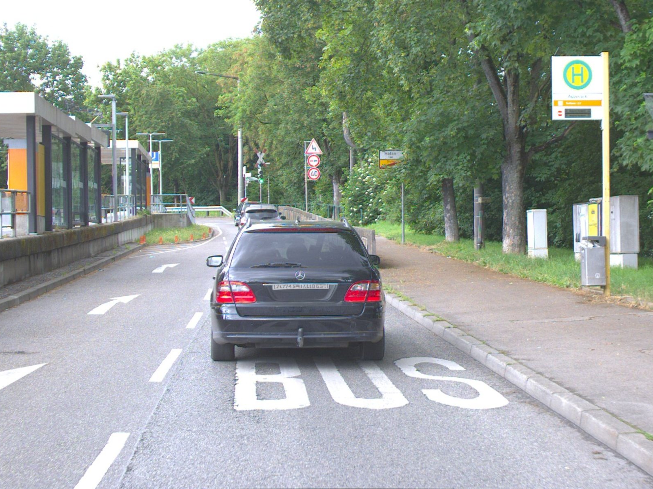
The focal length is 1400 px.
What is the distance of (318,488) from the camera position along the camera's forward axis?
26.4 feet

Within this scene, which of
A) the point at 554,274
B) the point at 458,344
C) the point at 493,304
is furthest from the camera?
the point at 554,274

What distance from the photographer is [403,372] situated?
14.0 m

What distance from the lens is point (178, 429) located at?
10172 mm

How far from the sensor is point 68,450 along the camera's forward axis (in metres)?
9.16

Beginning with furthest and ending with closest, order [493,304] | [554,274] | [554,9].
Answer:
[554,274] > [554,9] > [493,304]

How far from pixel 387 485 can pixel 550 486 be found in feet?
3.13

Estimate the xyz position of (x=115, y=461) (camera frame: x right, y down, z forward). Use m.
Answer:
(-1.32, 1.35, 8.78)

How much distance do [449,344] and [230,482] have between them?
870cm

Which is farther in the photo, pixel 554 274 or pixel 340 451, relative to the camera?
pixel 554 274

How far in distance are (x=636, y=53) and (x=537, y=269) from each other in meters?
7.15

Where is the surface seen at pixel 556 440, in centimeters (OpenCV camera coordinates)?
(161, 137, 978)

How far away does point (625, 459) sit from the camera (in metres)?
8.98

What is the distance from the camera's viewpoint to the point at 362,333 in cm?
1307

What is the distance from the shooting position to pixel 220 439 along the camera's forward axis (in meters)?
9.78

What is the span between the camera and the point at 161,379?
13.1m

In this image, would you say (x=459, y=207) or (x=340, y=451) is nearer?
(x=340, y=451)

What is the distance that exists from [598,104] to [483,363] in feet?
22.3

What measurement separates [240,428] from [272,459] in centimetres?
124

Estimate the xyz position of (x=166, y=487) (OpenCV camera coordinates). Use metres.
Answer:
(-0.93, 1.40, 8.10)

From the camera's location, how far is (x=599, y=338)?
50.9ft

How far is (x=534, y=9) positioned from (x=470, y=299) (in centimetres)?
486

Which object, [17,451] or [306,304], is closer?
[17,451]
